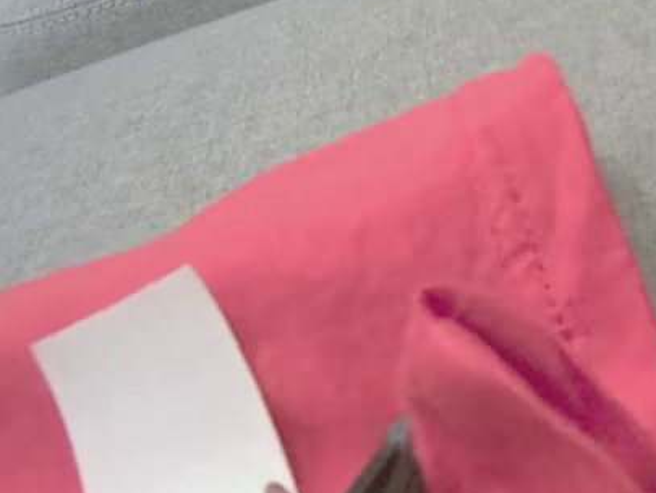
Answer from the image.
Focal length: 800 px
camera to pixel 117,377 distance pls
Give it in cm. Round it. approximately 12 cm
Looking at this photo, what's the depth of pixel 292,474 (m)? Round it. approximately 0.10 m
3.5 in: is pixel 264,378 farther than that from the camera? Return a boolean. true
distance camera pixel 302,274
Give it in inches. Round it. approximately 5 in
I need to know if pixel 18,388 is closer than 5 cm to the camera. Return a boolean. false
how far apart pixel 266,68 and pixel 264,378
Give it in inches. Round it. approximately 5 in
